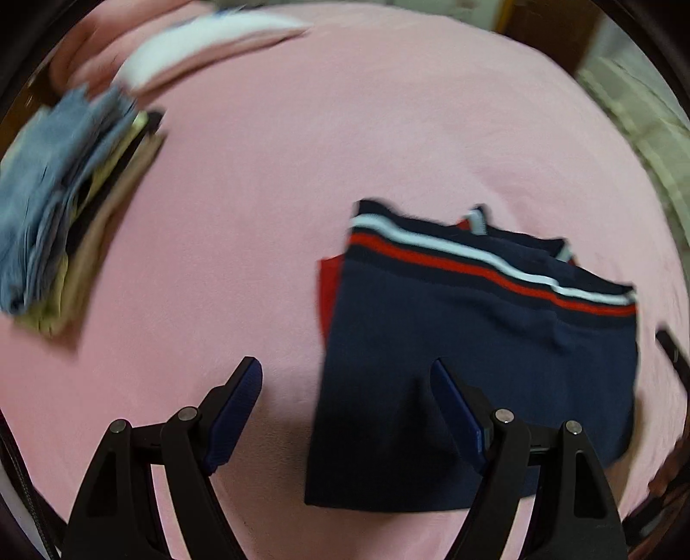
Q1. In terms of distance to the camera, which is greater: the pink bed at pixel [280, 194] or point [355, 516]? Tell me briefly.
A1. I'd go with the pink bed at pixel [280, 194].

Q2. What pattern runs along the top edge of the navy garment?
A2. White and red stripes

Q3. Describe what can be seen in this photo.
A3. A navy garment with a bit of red fabric showing at its left side lies on a pink, bed-like surface. A pile with blue denim and other fabrics sits on the left, and a pink and white cushion or pillow is at the top left. Black gripper fingers with blue pads reach in from the bottom.

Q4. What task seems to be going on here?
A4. Folding and stacking clothes

